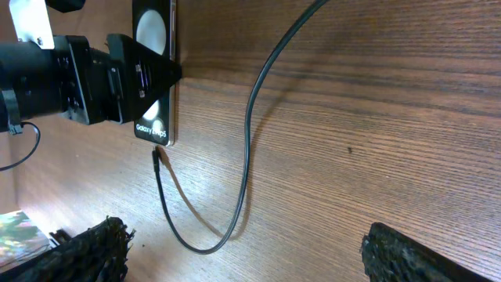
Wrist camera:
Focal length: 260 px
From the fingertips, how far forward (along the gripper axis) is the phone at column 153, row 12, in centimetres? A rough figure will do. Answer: 23
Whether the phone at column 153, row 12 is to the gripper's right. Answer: nope
